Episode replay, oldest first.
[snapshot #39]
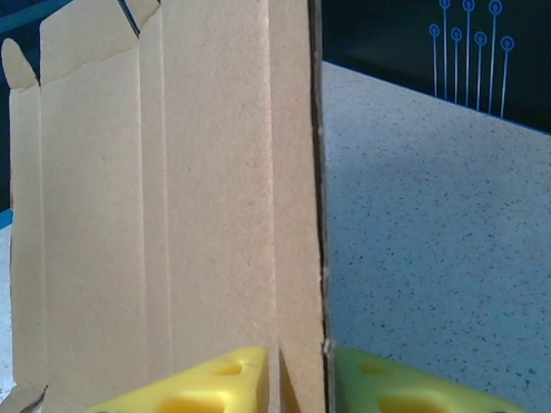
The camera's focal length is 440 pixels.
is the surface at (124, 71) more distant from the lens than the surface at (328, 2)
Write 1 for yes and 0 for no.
0
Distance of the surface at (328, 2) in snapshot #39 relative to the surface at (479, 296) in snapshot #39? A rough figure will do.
Roughly 23 inches.
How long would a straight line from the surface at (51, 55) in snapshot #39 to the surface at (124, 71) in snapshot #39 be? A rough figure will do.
Estimated: 5 inches.
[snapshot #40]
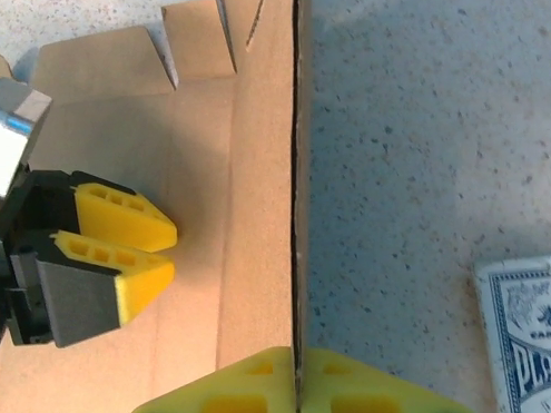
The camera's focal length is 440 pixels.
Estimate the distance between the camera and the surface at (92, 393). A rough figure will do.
I'd say 12 inches.
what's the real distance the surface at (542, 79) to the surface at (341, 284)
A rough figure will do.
Just about 6 inches.
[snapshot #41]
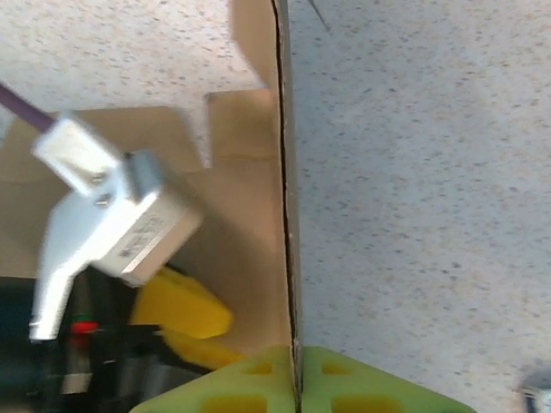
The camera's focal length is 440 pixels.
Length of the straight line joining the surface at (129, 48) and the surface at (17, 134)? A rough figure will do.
Around 4 inches.
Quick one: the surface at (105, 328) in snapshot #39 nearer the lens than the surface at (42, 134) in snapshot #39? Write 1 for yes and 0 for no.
1
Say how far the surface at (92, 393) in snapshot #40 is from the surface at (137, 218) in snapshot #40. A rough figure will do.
roughly 5 inches
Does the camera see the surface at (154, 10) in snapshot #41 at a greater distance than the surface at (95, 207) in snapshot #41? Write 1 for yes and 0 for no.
1
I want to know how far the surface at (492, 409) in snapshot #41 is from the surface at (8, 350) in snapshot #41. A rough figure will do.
It comes to 10 inches.
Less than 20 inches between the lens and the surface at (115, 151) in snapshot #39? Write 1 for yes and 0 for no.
1
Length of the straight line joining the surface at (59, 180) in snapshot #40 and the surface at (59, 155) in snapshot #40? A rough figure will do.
Roughly 4 inches in a straight line.
